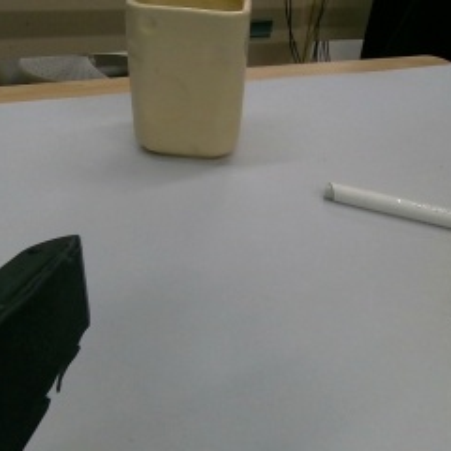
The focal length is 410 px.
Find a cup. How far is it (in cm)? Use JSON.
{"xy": [186, 32], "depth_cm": 25.9}
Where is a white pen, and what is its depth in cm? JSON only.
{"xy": [365, 200], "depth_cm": 29.4}
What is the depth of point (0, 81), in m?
1.34
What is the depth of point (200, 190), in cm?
29.8
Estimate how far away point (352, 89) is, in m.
0.48
